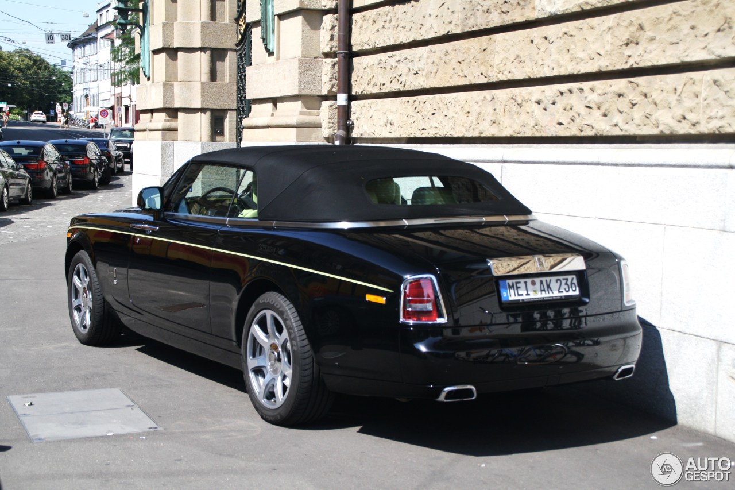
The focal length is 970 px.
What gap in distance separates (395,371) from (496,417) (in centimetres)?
129

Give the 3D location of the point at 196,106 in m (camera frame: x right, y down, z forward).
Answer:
(-2.78, -2.25, 15.83)

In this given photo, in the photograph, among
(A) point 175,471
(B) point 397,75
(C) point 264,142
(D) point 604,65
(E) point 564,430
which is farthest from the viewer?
(C) point 264,142

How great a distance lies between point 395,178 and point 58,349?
3.23 m

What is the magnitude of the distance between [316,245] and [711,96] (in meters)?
2.59

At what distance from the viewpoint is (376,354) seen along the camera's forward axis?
4.69 metres

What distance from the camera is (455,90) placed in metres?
8.66

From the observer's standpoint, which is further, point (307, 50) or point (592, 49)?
point (307, 50)

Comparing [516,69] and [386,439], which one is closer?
[386,439]

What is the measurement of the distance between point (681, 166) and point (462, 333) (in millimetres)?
2080

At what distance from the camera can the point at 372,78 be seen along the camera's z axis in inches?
391

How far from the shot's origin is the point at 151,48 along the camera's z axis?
16500 mm

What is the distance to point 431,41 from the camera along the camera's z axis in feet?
29.4

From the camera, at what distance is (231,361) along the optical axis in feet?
19.0

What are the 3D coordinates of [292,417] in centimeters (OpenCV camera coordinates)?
(-40, 92, 520)

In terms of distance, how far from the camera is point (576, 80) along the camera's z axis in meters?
7.11

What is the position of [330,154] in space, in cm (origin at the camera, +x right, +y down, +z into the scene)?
(-23, -56, 600)

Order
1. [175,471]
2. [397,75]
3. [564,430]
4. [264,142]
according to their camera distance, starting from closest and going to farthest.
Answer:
[175,471], [564,430], [397,75], [264,142]

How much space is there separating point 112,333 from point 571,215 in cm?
354

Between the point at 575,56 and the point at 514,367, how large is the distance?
3.15 m

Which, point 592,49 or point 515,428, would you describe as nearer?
point 515,428

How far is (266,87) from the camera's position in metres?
11.9

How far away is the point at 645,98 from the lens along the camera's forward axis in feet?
21.0
